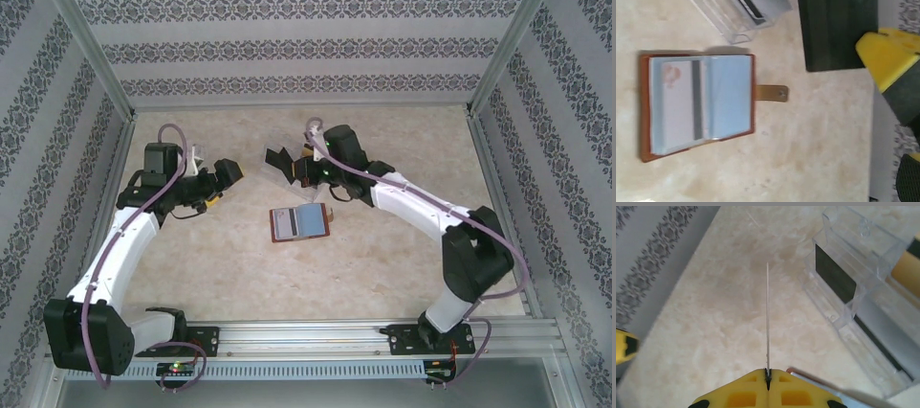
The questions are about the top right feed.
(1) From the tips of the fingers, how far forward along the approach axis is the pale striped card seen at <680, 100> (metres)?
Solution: 0.188 metres forward.
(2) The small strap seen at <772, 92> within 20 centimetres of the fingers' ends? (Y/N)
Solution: N
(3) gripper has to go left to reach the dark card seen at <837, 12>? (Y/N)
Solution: N
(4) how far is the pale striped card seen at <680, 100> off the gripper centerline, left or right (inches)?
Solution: Roughly 2.8 inches to the left for the pale striped card seen at <680, 100>.
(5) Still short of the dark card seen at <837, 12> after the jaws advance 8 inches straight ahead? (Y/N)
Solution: N
